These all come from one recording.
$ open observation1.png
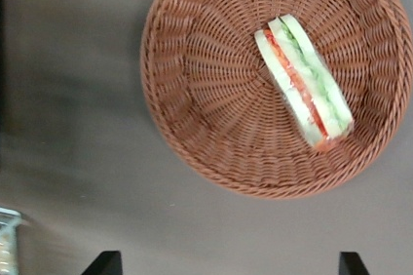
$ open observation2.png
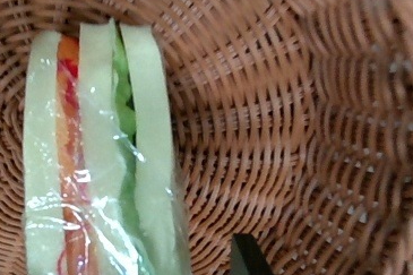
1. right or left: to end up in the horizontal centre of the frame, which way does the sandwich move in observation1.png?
left
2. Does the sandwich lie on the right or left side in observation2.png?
left
